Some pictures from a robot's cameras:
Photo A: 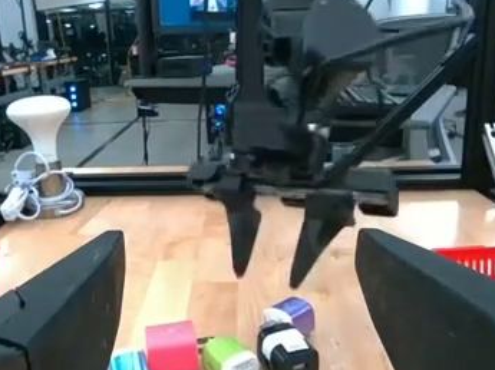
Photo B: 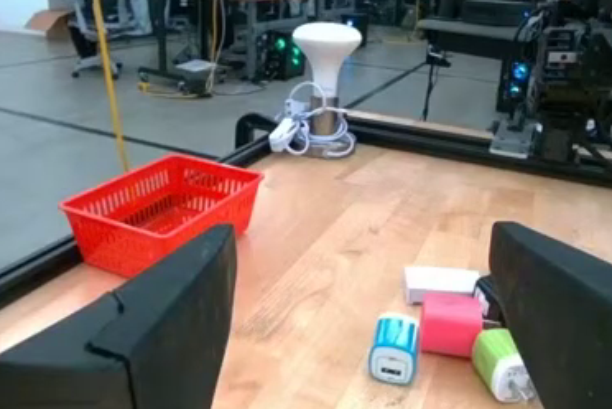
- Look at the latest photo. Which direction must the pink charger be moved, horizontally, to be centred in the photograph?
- left
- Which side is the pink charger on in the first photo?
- left
